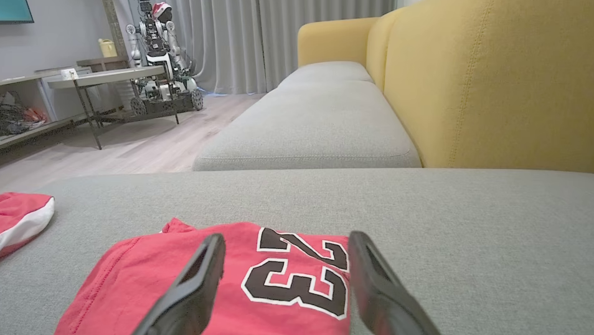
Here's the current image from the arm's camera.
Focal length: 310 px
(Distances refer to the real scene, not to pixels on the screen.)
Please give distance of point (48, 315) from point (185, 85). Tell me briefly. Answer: They're about 9.6 ft apart.
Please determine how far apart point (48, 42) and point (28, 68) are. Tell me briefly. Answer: 1.0 ft or so.
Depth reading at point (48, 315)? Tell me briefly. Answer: Close to 0.8 ft.
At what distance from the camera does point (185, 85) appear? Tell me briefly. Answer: It's 9.6 ft away.
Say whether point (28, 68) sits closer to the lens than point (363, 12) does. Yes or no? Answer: yes
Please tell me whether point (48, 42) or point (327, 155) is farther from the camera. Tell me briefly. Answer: Point (48, 42).
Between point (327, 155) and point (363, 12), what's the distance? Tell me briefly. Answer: The distance is about 10.1 ft.
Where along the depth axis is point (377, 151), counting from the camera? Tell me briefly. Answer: Point (377, 151) sits about 2.2 ft away.
